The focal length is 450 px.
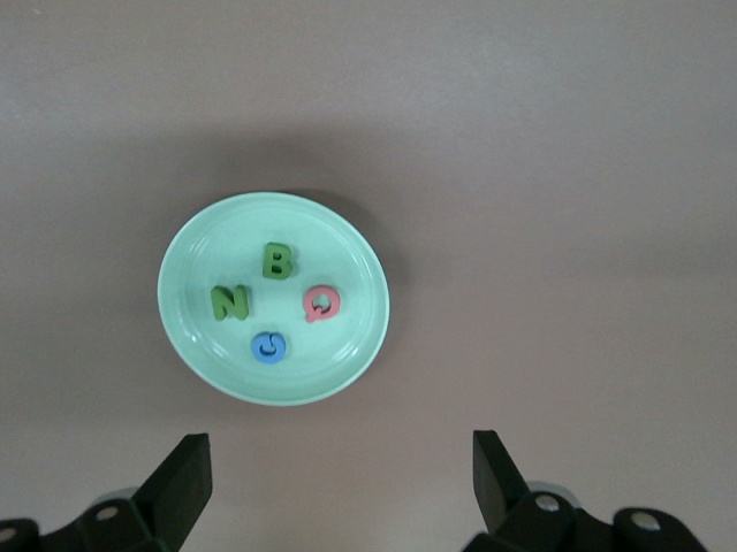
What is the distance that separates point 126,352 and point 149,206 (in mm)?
149

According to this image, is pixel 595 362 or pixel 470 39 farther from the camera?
pixel 595 362

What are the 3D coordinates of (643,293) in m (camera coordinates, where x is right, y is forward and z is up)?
(0.250, 0.406, -0.015)

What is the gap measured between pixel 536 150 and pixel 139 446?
19.11 inches

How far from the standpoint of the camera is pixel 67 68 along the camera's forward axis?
34.5 cm

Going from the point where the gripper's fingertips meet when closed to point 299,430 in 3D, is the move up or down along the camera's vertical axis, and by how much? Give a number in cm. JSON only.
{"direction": "down", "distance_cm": 9.8}

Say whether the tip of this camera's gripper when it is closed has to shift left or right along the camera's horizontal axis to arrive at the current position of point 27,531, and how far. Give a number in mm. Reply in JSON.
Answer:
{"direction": "left", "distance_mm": 64}

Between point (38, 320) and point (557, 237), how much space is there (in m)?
0.484

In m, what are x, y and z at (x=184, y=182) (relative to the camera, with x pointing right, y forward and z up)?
(-0.157, 0.374, 0.081)

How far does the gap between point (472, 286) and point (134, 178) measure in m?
0.308

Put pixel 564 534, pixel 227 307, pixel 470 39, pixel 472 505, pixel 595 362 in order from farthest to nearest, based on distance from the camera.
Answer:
pixel 472 505
pixel 595 362
pixel 227 307
pixel 470 39
pixel 564 534

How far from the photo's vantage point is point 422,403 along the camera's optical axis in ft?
1.464

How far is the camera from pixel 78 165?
1.212 feet

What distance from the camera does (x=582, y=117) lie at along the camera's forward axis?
14.00 inches

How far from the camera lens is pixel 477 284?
1.325ft

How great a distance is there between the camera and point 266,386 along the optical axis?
0.423 m

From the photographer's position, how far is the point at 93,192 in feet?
1.236

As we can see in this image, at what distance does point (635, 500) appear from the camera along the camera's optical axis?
48.8 cm

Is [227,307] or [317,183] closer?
[317,183]

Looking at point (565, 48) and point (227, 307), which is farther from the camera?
point (227, 307)

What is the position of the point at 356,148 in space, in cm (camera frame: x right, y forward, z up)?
(-1.2, 36.5, 10.6)

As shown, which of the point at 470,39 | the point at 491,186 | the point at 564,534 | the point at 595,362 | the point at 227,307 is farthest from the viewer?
the point at 595,362

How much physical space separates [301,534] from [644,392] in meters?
0.402

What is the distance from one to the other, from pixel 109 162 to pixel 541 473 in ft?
1.695

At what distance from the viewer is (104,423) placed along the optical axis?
0.458 metres

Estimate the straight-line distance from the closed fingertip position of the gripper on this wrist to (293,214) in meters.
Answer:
0.247

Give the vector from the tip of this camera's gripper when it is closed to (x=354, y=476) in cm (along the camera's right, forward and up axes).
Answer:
(-0.8, 31.5, -15.5)
